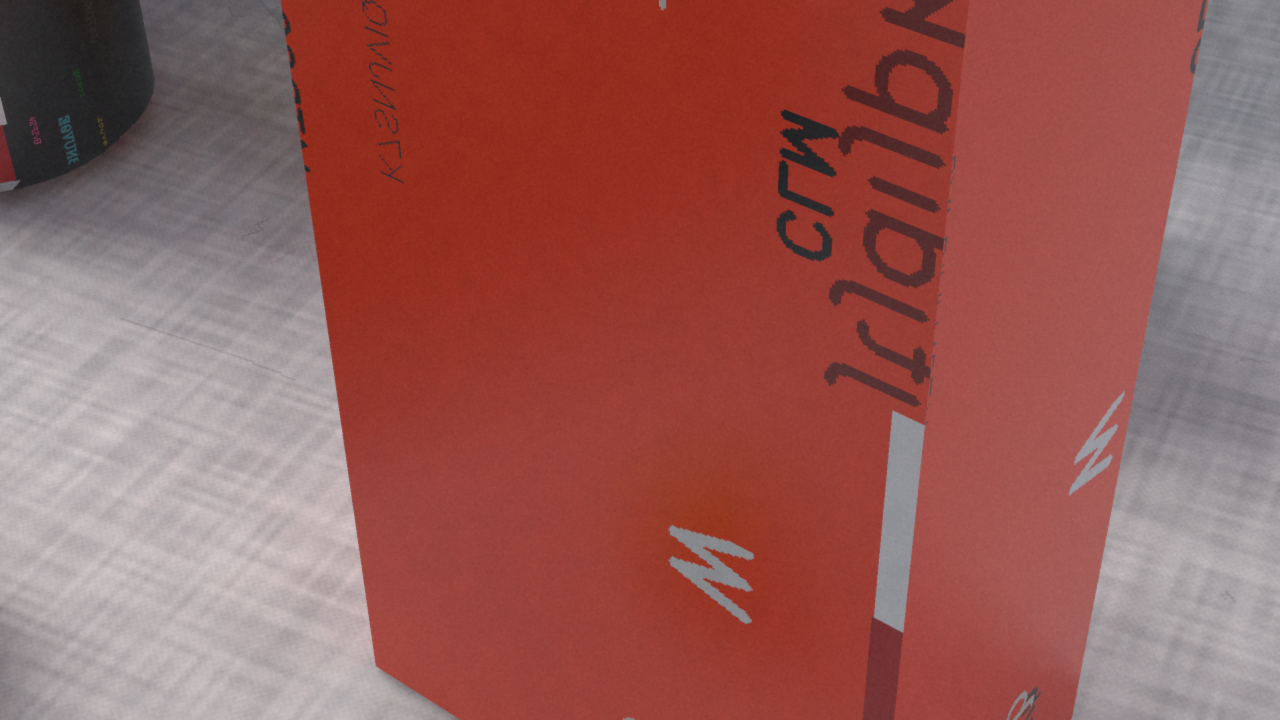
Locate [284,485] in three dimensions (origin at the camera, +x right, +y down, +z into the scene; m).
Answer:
(-0.069, 0.024, 0.380)

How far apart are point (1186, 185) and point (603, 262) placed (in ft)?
0.816

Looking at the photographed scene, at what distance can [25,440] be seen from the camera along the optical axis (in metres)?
0.392

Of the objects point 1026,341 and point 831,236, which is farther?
point 1026,341

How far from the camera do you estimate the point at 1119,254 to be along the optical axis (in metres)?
0.257

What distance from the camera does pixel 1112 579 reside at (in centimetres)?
35.8

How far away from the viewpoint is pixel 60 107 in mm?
449

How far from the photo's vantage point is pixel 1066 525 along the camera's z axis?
285 millimetres

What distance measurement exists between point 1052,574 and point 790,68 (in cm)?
11.1

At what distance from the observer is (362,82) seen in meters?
0.259

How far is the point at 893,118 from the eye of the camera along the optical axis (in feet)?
0.670

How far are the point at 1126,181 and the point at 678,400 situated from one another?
0.206ft

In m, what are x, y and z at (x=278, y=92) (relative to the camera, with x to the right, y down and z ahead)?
(-0.090, -0.067, 0.493)

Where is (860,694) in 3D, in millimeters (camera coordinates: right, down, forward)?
(29, 44, 259)

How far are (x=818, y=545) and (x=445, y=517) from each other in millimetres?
75

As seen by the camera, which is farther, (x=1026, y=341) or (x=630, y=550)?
(x=630, y=550)

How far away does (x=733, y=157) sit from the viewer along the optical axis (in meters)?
0.222

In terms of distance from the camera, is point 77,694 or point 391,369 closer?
point 391,369

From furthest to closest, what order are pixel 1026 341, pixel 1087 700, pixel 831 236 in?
1. pixel 1087 700
2. pixel 1026 341
3. pixel 831 236

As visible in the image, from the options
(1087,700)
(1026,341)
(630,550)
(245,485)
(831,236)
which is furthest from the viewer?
(245,485)

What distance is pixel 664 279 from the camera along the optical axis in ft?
0.789

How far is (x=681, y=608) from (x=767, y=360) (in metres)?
0.052

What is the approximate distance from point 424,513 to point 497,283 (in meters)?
0.057
